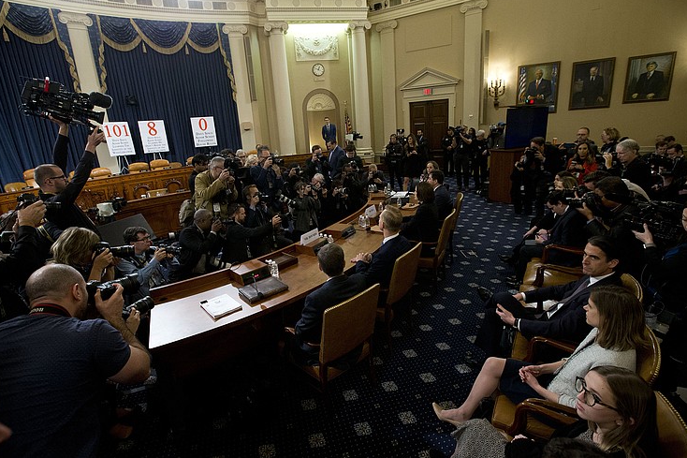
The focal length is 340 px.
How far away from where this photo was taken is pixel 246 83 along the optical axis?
10641 millimetres

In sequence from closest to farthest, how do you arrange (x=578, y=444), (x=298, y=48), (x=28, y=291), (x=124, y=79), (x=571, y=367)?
(x=578, y=444) → (x=28, y=291) → (x=571, y=367) → (x=124, y=79) → (x=298, y=48)

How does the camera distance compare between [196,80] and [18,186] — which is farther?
[196,80]

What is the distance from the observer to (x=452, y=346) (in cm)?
311

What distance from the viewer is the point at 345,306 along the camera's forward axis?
212cm

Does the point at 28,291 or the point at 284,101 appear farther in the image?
the point at 284,101

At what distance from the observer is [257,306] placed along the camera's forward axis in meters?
2.47

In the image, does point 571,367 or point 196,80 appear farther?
point 196,80

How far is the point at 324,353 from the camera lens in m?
2.16

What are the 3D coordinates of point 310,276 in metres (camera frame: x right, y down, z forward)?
(-0.30, 0.42, 2.95)

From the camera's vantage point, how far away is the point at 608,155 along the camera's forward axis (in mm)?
5144

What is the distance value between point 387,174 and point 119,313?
35.0 feet

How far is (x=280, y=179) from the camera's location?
5622 mm

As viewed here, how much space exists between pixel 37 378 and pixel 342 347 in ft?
5.09

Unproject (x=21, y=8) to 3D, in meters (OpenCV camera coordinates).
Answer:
(-7.16, -4.88, 7.13)

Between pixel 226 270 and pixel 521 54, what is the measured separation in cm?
1000

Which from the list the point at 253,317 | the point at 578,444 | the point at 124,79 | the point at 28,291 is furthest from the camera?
the point at 124,79

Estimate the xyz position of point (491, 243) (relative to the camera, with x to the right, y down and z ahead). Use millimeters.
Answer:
(2317, 217, 5375)

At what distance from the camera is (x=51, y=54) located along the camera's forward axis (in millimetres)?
7747

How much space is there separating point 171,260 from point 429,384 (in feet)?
9.41

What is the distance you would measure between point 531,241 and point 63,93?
5.22 m

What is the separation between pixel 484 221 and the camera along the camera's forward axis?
253 inches

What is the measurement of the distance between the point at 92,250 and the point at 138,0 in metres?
9.86
